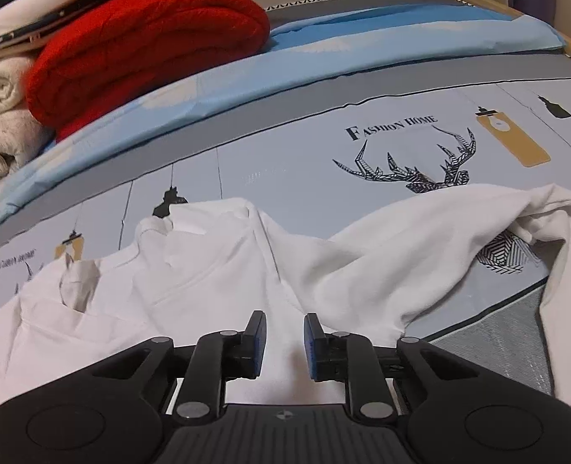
Could you estimate how far the spot at (87,128) is from the camera? Answer in centimeters.
54.2
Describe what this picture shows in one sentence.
A crumpled white cloth lies on a grey printed sheet in front of a black two-fingered gripper, with a red folded fabric and some cream fabric at the top left.
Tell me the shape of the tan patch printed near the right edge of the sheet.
The tan patch is roughly rectangular.
Find the depth of the folded red blanket @ (143,38). Answer in centimeters.
48.5
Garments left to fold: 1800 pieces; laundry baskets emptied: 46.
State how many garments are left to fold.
There are 1800 pieces left to fold.
What's the depth to the spot at (65,251)? Answer in centimeters.
35.1
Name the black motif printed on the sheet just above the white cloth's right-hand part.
Antlers
From the folded red blanket @ (143,38), how far is the spot at (65,251)? Answer in centimeters.
43.1
